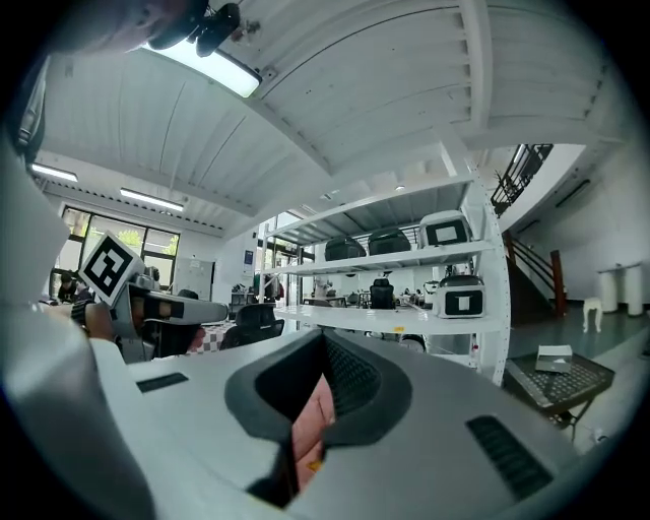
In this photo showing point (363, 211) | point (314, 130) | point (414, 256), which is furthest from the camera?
point (314, 130)

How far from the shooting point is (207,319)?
0.160 m

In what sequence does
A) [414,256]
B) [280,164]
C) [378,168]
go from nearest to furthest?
[414,256], [378,168], [280,164]

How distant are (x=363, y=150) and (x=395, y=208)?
41.21 inches

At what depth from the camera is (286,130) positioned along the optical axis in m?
1.255

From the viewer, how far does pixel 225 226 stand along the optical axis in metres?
3.871

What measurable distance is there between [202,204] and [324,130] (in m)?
2.931

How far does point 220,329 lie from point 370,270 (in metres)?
1.734

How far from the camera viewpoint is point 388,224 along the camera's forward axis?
1.434m

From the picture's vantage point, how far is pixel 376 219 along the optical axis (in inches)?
52.41

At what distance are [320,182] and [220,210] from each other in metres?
2.508

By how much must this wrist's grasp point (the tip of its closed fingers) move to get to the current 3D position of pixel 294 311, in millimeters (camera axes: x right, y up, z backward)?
(-296, -468, -1266)

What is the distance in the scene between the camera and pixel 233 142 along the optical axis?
1.389 metres

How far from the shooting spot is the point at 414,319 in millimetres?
845

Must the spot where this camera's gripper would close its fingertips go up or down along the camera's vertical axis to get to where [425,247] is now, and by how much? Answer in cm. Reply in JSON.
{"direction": "up", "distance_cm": 10.5}

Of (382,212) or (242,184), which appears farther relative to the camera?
(242,184)

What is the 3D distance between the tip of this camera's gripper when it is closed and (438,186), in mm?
1043

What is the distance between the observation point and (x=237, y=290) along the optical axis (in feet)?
13.471

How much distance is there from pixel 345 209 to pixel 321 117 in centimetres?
106.0

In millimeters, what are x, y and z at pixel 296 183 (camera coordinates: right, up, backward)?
(-476, 1146, -2248)

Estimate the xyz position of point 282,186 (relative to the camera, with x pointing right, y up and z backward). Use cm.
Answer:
(-71.0, 114.1, -232.4)

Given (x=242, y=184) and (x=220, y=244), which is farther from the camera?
(x=220, y=244)

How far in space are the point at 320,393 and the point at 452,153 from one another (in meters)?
2.104

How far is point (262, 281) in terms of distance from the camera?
1.567 meters

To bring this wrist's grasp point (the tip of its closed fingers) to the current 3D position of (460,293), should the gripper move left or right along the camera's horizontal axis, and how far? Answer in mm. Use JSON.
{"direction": "right", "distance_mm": 799}

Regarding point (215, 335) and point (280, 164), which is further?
point (280, 164)

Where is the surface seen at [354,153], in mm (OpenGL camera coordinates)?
(357, 1272, -1678)
